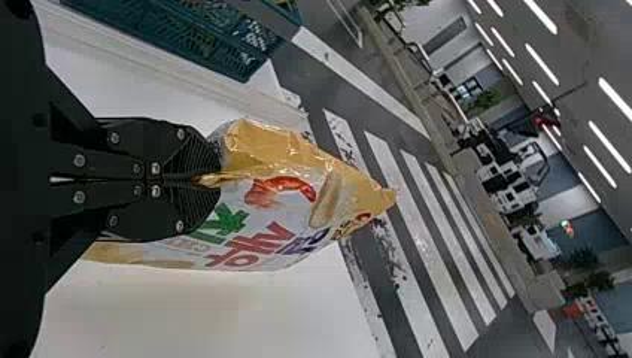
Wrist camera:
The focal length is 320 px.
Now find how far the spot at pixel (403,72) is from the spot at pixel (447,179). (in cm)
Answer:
274.7 cm
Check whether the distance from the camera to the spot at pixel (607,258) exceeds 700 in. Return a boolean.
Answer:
False
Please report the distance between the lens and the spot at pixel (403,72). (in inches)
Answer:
279.0 in
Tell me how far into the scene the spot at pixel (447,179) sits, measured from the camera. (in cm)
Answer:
573.0 cm
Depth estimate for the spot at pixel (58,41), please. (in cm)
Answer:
36.6 cm
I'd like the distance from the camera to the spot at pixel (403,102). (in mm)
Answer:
6184 mm
